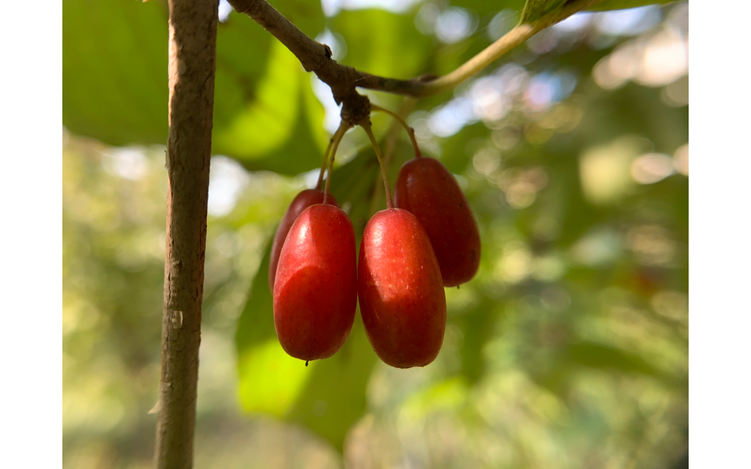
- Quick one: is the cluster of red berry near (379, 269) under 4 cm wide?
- yes
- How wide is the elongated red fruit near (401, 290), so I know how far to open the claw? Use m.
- 0.008 m
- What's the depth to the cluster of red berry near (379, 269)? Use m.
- 0.049 m
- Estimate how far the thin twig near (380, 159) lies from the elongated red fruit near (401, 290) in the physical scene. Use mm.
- 20 mm
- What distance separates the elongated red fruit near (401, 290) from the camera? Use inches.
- 1.9 in
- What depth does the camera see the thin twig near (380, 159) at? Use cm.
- 6.2 cm
